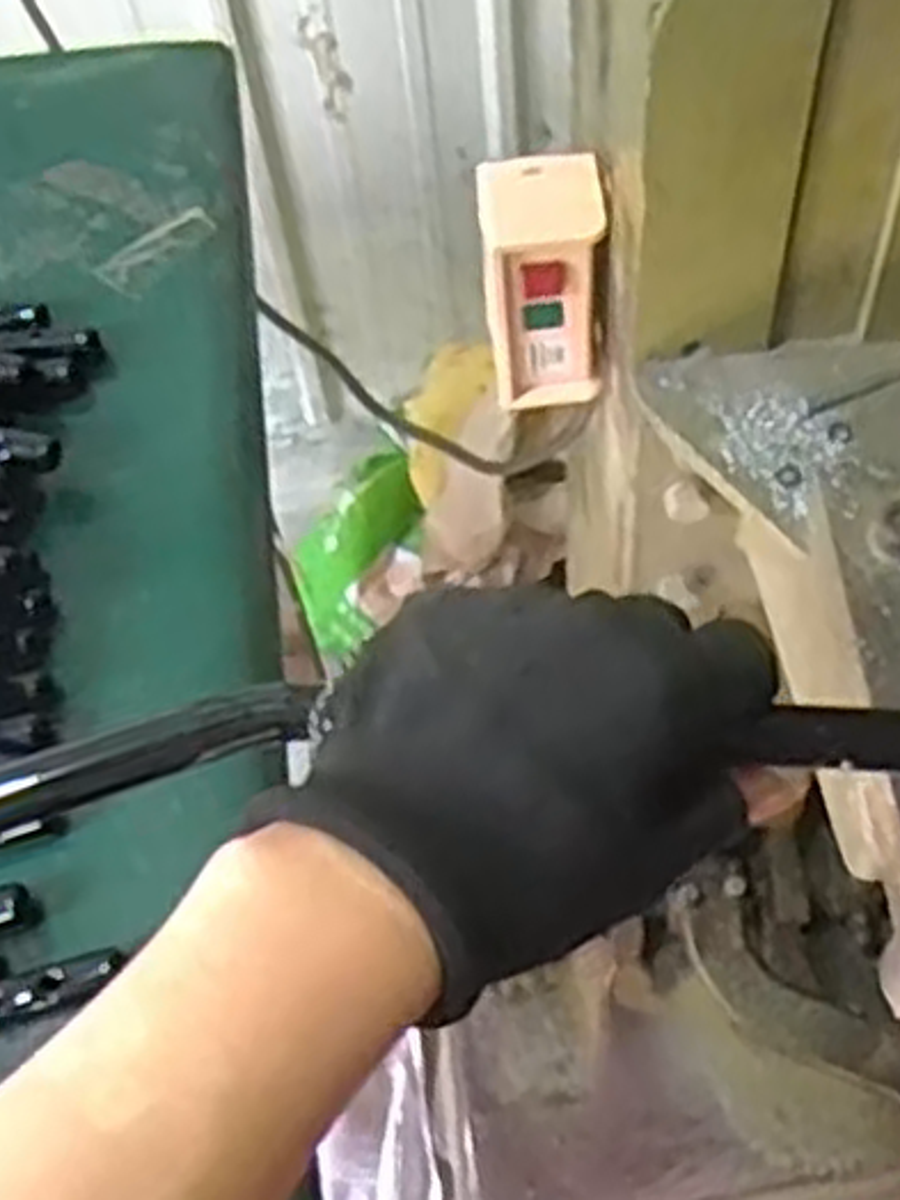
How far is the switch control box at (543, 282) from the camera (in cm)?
62.5
